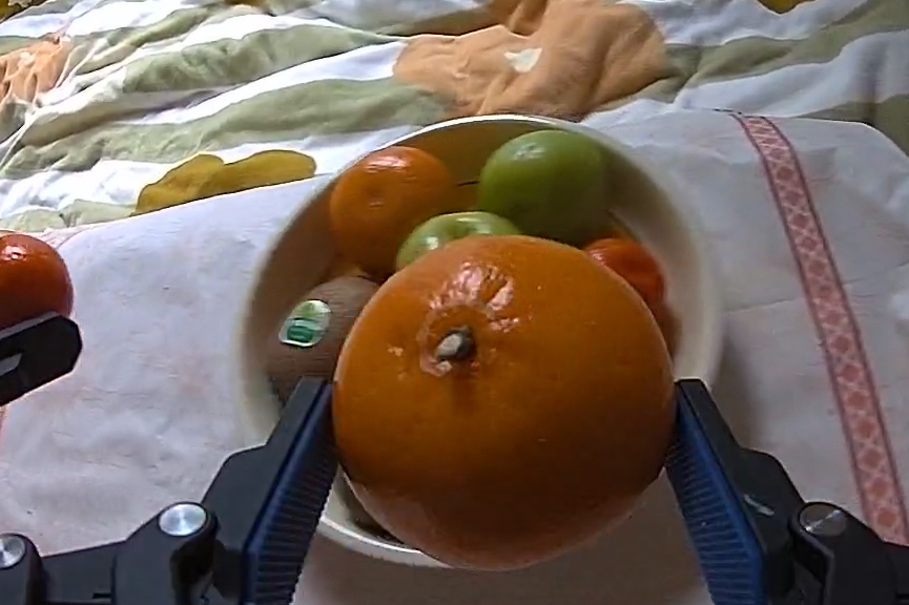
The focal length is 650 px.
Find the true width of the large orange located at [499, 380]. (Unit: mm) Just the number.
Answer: 57
